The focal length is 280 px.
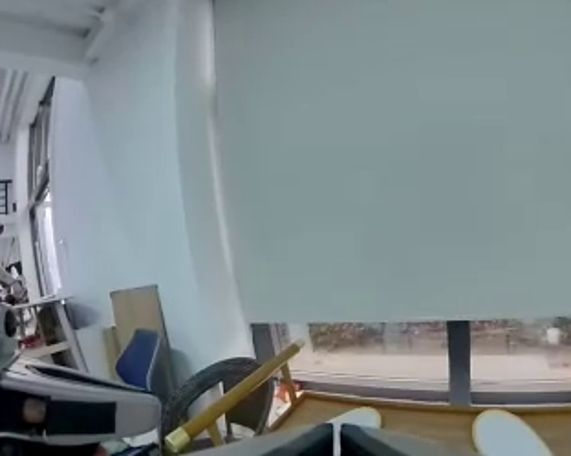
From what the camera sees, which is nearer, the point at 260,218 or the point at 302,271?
the point at 302,271

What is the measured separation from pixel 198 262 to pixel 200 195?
29.6 centimetres

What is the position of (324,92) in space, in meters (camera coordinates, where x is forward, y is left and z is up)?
(1.009, -0.132, 0.507)

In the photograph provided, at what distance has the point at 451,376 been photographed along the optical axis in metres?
0.750

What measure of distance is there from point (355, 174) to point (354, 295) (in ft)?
1.381

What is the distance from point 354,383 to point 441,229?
765 mm

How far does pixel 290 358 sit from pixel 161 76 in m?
1.384

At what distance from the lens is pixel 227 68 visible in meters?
1.312

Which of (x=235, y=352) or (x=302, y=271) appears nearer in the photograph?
(x=302, y=271)

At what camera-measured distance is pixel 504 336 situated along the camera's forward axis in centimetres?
84.7

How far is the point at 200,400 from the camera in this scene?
3.680ft

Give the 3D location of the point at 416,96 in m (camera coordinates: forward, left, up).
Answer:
(0.816, -0.399, 0.442)

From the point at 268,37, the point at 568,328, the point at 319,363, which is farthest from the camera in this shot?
the point at 319,363

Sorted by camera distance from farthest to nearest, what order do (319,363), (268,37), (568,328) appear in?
(319,363), (268,37), (568,328)

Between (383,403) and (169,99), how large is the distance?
1.424 m

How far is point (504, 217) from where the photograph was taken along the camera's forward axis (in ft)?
2.151

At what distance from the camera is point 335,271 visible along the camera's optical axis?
0.971 meters

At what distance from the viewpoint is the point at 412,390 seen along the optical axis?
879 millimetres

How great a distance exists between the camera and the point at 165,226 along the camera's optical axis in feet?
4.084

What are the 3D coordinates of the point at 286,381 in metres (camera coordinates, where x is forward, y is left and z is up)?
(0.601, 0.008, -0.367)

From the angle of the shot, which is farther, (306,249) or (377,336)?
(377,336)

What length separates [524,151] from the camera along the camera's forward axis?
626mm

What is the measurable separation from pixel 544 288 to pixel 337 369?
3.233 feet
